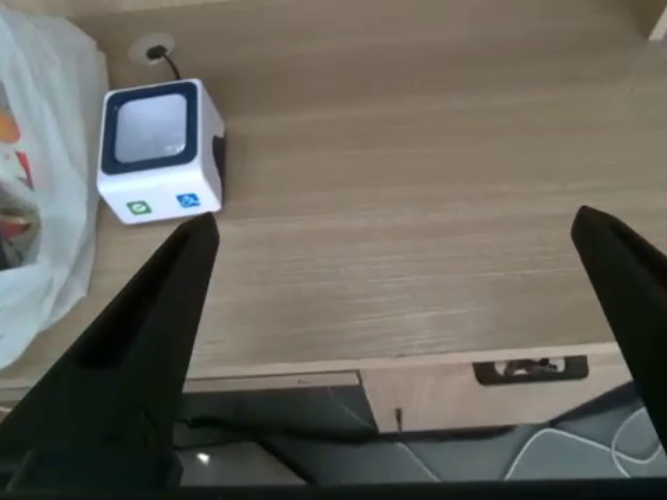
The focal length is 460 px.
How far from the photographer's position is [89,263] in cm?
40.6

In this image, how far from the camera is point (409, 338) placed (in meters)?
0.35

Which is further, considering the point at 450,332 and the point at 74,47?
the point at 74,47

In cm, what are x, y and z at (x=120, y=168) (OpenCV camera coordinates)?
(-18.1, -6.9, 39.5)

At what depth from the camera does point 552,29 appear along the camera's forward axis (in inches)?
19.82

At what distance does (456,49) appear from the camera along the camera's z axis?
499mm

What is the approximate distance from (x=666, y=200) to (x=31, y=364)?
22.17 inches

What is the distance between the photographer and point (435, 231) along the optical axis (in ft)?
1.29

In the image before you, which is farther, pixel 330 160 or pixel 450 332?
pixel 330 160

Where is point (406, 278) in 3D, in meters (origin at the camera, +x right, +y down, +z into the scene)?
(0.061, 0.024, 0.375)

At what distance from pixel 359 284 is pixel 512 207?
6.14 inches

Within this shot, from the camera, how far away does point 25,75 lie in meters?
0.41

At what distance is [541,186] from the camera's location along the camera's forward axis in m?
0.41

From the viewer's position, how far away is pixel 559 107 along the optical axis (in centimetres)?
45.0

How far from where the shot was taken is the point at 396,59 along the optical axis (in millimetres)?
499

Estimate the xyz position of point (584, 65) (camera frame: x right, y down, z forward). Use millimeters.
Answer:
(272, -200, 475)

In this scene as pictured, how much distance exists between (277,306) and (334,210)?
0.332ft

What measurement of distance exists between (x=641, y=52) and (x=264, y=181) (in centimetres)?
43.6

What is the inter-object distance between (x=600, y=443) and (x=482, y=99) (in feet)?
2.72

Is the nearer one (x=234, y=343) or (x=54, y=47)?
(x=234, y=343)

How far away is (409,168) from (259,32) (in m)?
0.27
